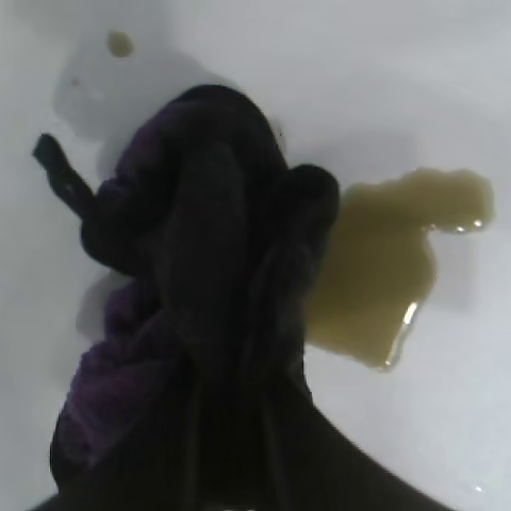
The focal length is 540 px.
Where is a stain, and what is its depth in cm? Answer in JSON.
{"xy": [376, 279], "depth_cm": 15.9}
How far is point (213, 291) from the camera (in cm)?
10.6
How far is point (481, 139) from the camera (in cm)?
14.8
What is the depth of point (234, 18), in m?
0.16
